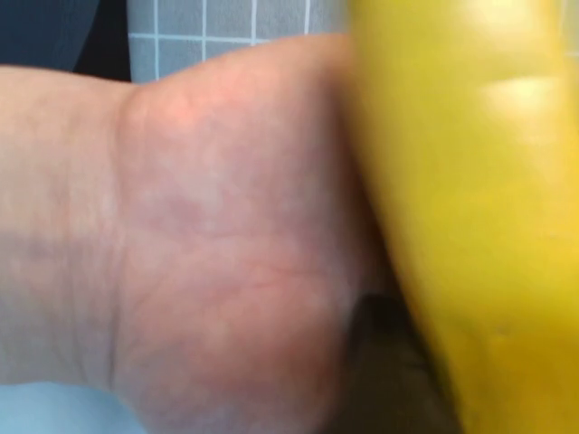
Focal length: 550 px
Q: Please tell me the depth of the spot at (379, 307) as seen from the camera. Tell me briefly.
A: That's 10.1 cm.
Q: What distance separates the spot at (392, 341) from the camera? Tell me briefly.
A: Roughly 8.7 cm from the viewpoint.
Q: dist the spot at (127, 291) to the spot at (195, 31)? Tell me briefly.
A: 34.6 cm or so.
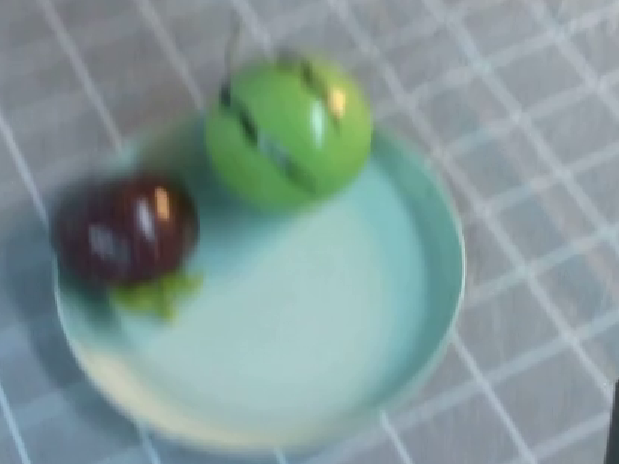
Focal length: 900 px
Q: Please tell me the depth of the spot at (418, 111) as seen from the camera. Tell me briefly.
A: That's 47.1 cm.
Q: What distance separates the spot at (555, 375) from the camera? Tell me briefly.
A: Roughly 40.0 cm from the viewpoint.
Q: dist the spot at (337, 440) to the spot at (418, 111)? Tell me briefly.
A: 18.0 cm or so.
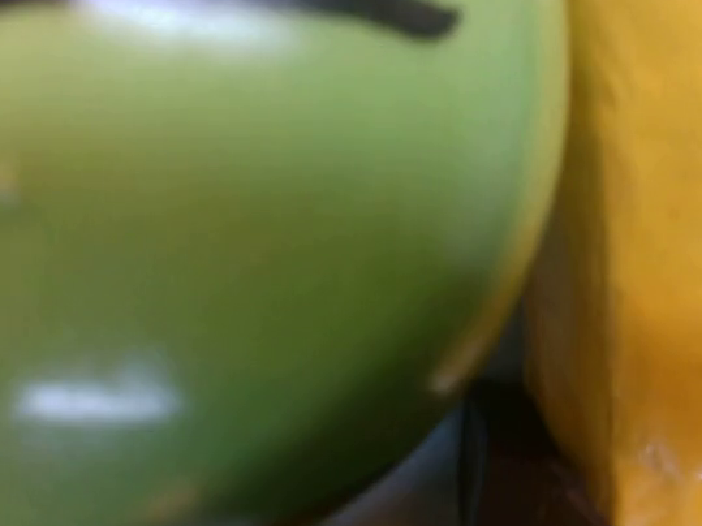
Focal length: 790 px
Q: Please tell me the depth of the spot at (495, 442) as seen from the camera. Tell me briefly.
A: That's 9.3 cm.
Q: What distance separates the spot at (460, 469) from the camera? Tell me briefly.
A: Roughly 11.7 cm from the viewpoint.
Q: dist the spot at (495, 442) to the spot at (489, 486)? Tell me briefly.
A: 1.1 cm or so.
